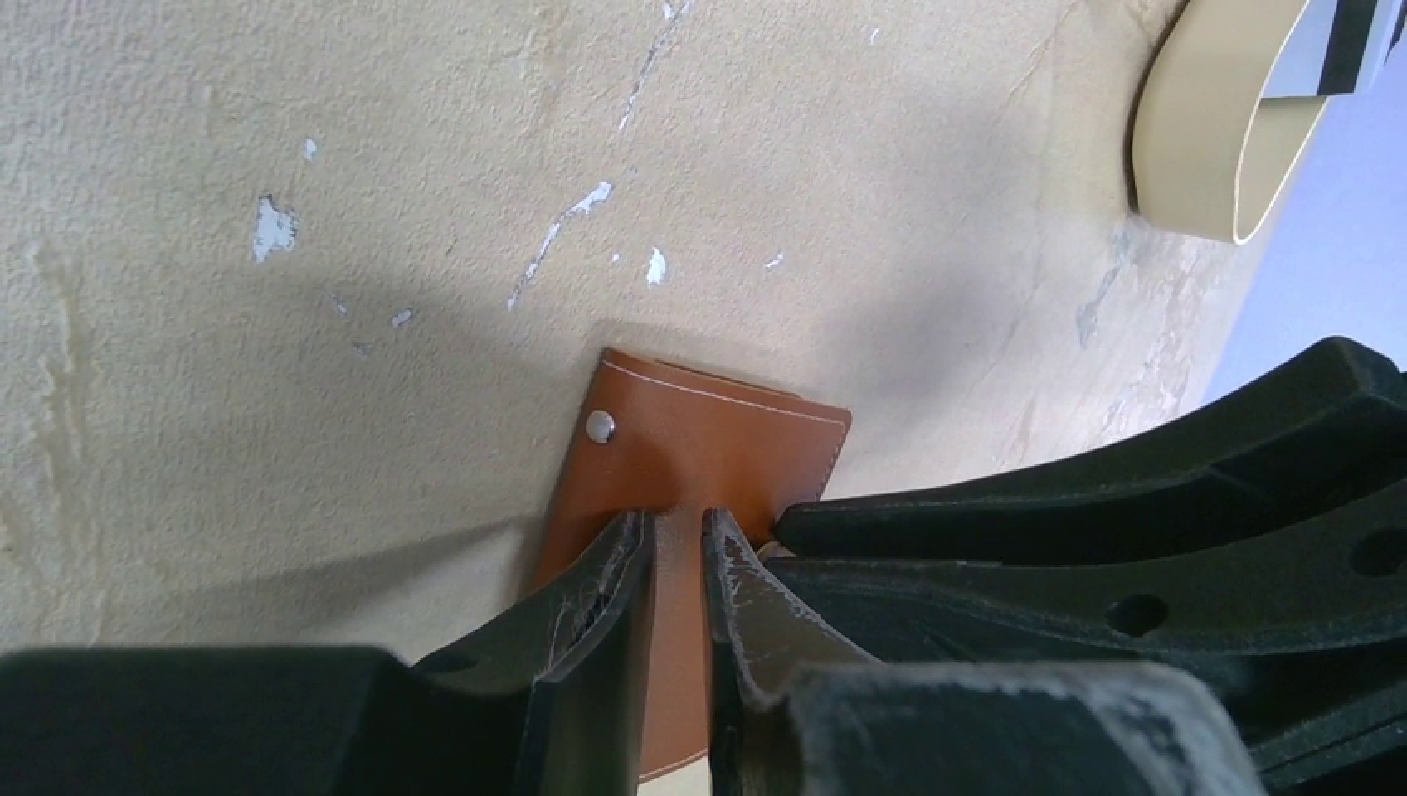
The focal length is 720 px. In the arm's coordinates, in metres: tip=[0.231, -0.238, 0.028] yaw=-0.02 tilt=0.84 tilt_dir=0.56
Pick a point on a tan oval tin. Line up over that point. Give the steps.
Tan oval tin: pixel (1220, 125)
Where the gripper would land: (614, 485)
Gap right in the image ≈ 0.253 m
Gap up in the image ≈ 0.074 m
Image right, in the arm's axes = (cos(yaw), sin(yaw)) = (cos(-0.02), sin(-0.02)) = (1.000, -0.020)
Image up, in the arm's axes = (-sin(yaw), cos(yaw)) = (0.020, 1.000)
Move = gap right * image right + gap up * image up = 0.253 * (1.000, -0.020) + 0.074 * (0.020, 1.000) = (0.254, 0.069) m
Goal = tip + move = (0.231, -0.238) + (0.254, 0.069) = (0.485, -0.169) m
Length of the move = sqrt(0.254^2 + 0.069^2) = 0.263 m
Lined up already (within 0.02 m)? 0.263 >= 0.02, so no
